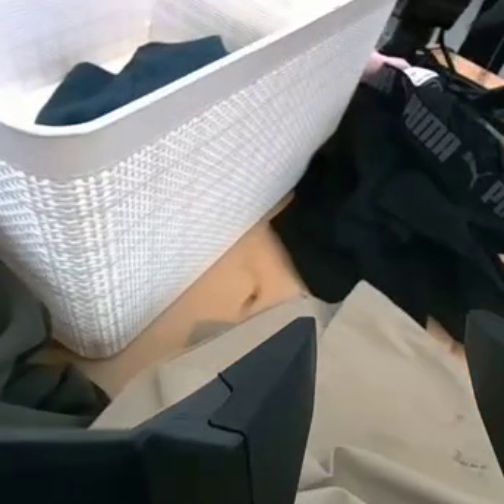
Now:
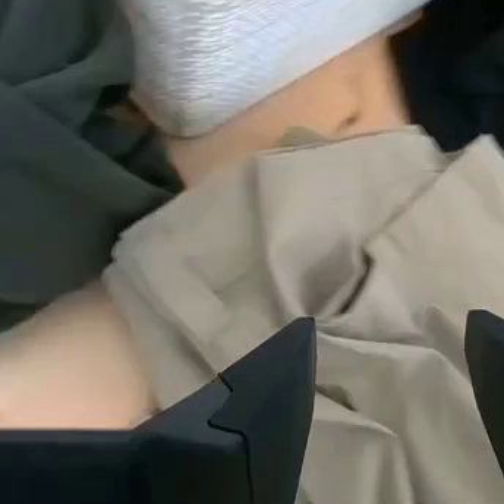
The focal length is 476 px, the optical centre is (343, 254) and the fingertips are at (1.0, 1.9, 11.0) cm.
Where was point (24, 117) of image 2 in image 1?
out of view
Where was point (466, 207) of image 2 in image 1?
[356, 346]
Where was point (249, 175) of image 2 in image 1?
[155, 382]
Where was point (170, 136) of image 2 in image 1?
[92, 361]
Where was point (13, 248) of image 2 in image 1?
out of view
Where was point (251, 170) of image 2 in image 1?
[155, 378]
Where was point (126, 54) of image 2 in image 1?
[37, 319]
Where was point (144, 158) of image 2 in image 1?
[64, 393]
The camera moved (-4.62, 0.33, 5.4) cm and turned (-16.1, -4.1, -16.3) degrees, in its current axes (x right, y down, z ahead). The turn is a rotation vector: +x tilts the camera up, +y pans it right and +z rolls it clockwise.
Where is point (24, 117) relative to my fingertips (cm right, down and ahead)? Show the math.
In image 1: out of view, so can't triangulate
Estimated depth ~ 14.7 cm
Right of the camera ~ -10.0 cm
Down from the camera ~ -4.3 cm
Offset = (right, down, depth) - fingertips = (-10.0, -4.3, 14.7) - (1.0, 1.9, 11.0) = (-11.0, -6.2, 3.7) cm
Between the fingers? no
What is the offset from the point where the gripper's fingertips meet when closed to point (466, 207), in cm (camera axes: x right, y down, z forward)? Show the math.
In image 1: (356, 346)
Lens distortion: small
Without the rotation = (356, 346) rotated by (16.1, 4.1, 16.3) degrees = (382, 218)
Disparity in x = 382 - 466 = -84 px
Pixels from centre = 382 - 343 = 39 px
Depth = (focal length * move right - pixels from centre * move ahead) / disparity = (476 * (-4.62) - 39 * 5.4) / (-84) = (-2199.12 - 210.6) / (-84) = -2409.72 / (-84) = 28.7 cm
Right of the camera = (x - centre x) * depth / focal length = (466 - 343) * 28.7 / 476 = 7.4 cm
Down from the camera = (y - centre y) * depth / focal length = (207 - 254) * 28.7 / 476 = -2.8 cm
Offset = (right, down, depth) - fingertips = (7.4, -2.8, 28.7) - (1.0, 1.9, 11.0) = (6.4, -4.7, 17.7) cm
Between the fingers? no
